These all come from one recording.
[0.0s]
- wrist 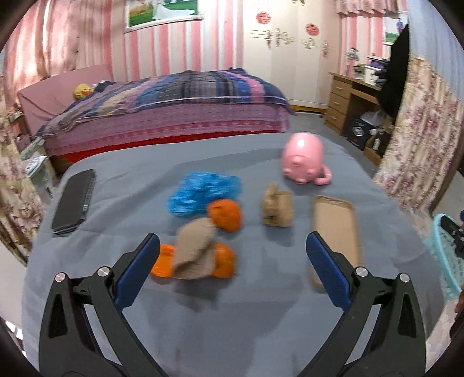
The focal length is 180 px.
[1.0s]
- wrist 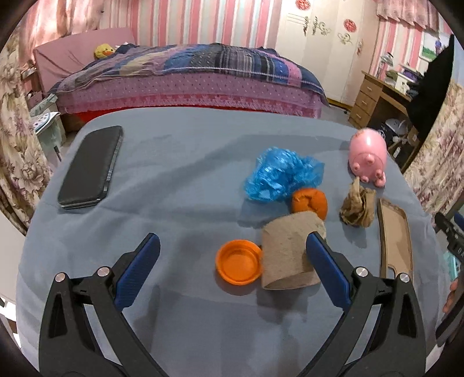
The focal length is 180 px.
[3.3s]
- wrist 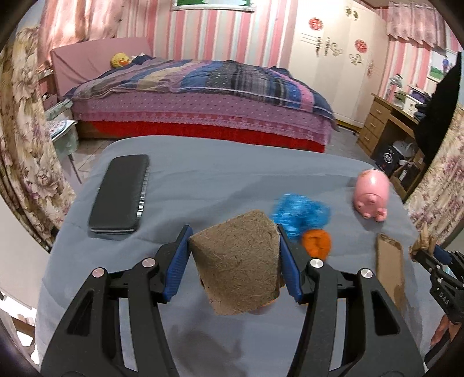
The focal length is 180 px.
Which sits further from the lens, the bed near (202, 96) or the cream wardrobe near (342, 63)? the cream wardrobe
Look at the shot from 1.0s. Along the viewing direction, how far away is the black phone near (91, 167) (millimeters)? 185mm
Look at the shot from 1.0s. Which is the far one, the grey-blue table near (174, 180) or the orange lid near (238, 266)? the grey-blue table
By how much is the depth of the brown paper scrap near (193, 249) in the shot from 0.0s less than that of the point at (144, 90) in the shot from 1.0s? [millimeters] 766mm
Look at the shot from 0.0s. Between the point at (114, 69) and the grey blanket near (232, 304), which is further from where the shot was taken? the point at (114, 69)
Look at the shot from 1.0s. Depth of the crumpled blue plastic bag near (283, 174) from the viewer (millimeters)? 180mm
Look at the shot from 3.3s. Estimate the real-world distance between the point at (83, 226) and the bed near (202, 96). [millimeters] 992mm
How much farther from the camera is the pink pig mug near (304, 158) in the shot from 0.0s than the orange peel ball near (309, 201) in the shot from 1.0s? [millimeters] 97mm
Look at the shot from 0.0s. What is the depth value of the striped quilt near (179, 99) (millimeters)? 986mm
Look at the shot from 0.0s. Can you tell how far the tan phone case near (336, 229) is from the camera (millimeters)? 217mm
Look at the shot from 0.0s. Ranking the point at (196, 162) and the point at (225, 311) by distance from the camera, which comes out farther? the point at (196, 162)
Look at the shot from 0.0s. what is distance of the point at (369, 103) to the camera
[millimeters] 1461mm
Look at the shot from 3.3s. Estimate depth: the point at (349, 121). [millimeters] 2244mm
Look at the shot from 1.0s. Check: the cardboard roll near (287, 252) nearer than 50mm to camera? no
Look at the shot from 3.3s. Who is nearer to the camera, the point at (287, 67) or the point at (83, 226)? the point at (83, 226)
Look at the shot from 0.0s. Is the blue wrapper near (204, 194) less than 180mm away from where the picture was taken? no
